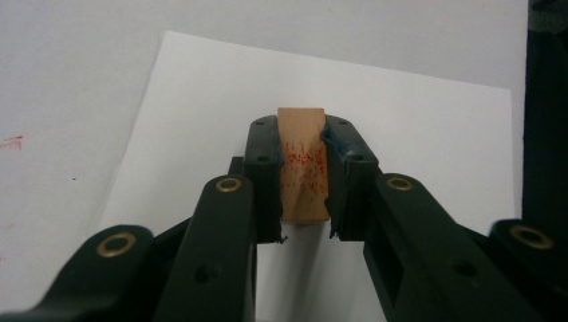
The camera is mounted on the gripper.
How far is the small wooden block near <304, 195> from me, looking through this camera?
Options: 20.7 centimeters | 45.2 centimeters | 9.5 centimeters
9.5 centimeters
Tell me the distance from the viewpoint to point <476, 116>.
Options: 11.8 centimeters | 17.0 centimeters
11.8 centimeters
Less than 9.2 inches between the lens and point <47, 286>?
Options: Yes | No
Yes
